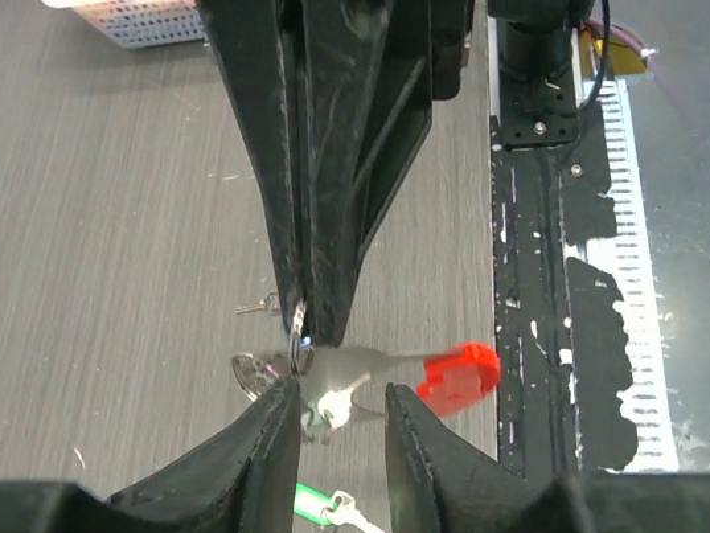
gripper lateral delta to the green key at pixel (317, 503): Left: 22mm.
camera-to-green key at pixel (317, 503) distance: 461mm.
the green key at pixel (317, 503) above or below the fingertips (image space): Below.
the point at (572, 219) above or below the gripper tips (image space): Above.
